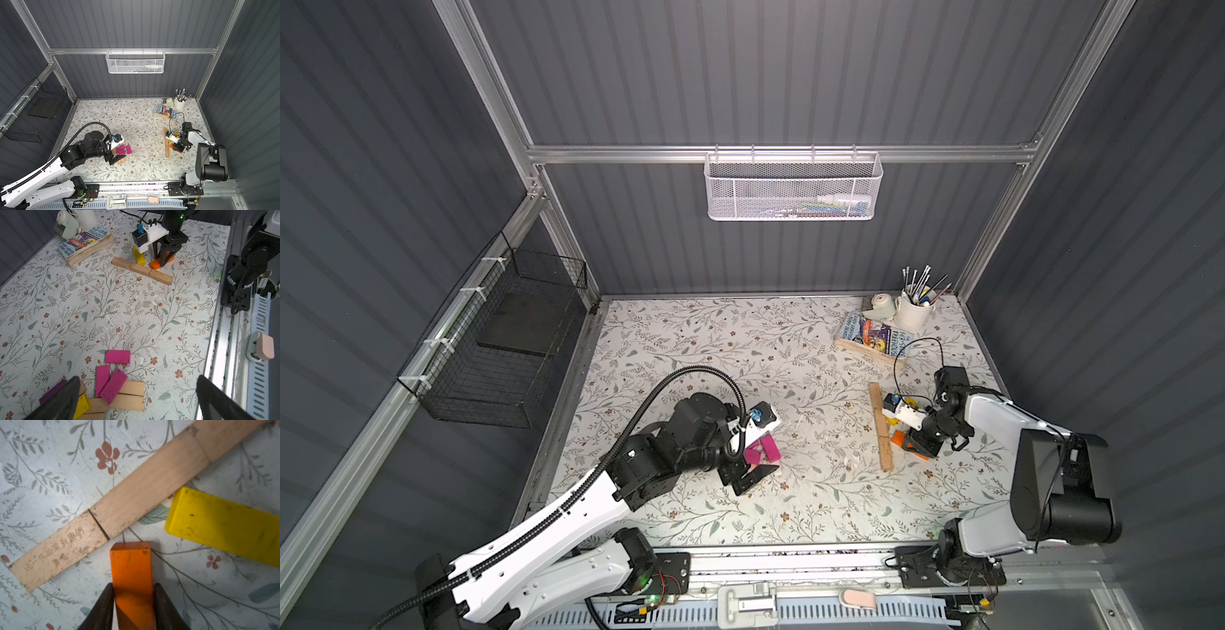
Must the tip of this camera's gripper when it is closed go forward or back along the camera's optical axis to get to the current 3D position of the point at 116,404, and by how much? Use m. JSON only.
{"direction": "forward", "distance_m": 0.152}

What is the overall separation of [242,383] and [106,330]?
34.2 cm

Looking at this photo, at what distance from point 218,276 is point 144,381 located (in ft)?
1.234

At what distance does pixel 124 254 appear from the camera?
453mm

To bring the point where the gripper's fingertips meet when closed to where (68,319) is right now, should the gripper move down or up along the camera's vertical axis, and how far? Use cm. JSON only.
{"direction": "up", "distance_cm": 3.7}

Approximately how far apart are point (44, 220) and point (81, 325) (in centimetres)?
51.4

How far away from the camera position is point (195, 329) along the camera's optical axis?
1.053ft

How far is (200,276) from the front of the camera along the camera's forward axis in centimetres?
39.2

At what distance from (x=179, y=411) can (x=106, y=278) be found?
0.401 m

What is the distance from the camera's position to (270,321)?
31.9 cm

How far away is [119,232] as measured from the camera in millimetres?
510

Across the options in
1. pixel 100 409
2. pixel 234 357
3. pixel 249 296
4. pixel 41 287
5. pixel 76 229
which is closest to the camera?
pixel 100 409

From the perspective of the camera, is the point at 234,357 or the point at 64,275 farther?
the point at 64,275

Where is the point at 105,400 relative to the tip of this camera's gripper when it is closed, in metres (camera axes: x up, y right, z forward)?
(-0.113, -0.067, 0.143)

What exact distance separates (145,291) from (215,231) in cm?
39.0

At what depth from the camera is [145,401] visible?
0.260m

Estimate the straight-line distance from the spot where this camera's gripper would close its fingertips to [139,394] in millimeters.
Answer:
193

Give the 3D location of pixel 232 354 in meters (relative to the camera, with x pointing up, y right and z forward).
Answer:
(-0.090, 0.223, 0.291)

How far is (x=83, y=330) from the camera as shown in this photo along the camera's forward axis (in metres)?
0.333

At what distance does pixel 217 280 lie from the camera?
0.381 meters

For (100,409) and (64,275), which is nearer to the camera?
(100,409)

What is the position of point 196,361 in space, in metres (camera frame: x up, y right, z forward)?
(-0.105, 0.137, 0.288)

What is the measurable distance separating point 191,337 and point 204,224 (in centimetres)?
47.3

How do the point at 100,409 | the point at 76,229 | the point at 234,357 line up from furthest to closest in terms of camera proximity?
1. the point at 76,229
2. the point at 234,357
3. the point at 100,409

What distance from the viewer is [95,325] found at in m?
0.338

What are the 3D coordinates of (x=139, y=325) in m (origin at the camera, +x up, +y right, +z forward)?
(-0.028, -0.003, 0.332)
